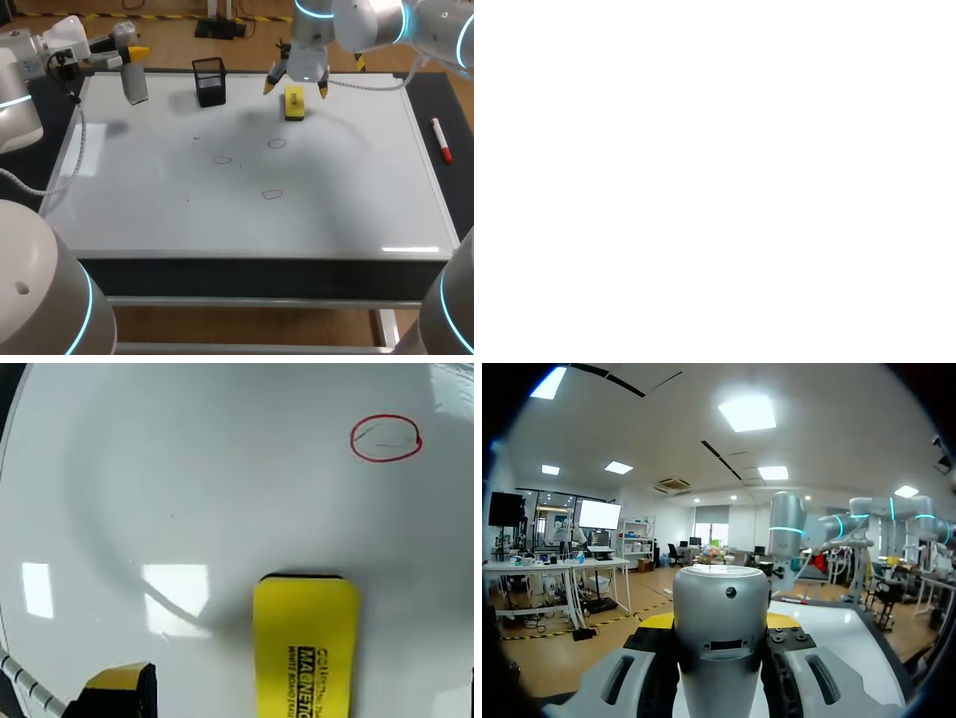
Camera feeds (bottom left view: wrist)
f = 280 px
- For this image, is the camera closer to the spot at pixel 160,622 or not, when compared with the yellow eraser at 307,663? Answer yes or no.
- No.
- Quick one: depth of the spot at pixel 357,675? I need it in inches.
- About 5.5 in from the camera.
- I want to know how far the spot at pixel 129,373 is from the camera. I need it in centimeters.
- 17.5 cm or so.
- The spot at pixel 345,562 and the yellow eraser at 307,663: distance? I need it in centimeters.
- My estimate is 5.9 cm.
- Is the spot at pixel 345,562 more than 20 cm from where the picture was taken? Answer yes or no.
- No.
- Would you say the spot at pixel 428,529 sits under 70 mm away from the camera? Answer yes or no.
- No.
